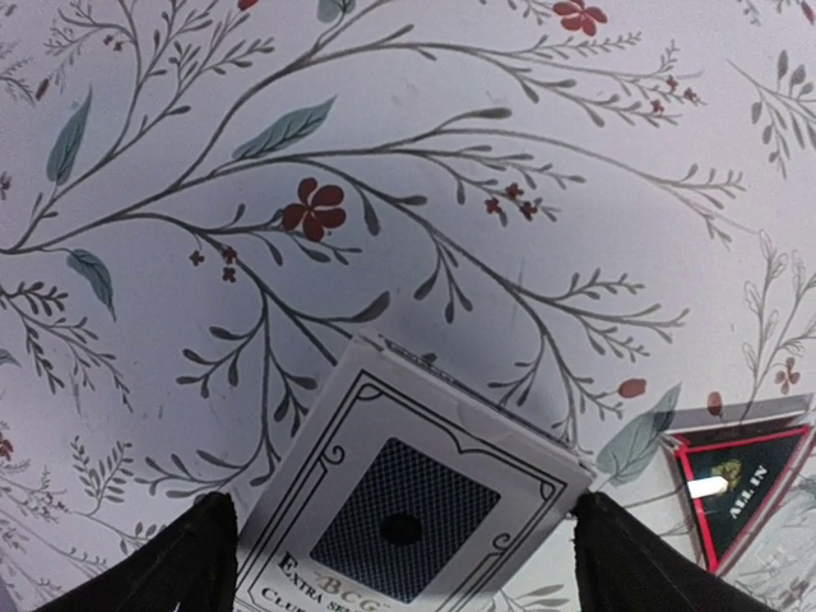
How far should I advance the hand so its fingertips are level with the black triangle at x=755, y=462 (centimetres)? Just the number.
0.6

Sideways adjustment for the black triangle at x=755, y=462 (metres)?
right by 0.110

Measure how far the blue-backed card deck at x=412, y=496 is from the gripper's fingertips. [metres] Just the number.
0.007

